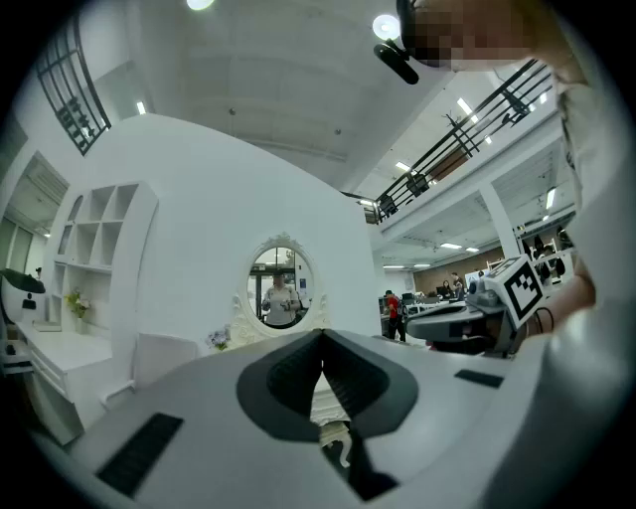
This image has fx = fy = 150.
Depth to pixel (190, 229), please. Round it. About 0.87 metres
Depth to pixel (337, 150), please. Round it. About 4.07 metres
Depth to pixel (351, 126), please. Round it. About 3.29 metres
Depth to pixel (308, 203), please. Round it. About 1.27 metres
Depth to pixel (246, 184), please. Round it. About 1.11 metres
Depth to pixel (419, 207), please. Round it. About 2.63 metres
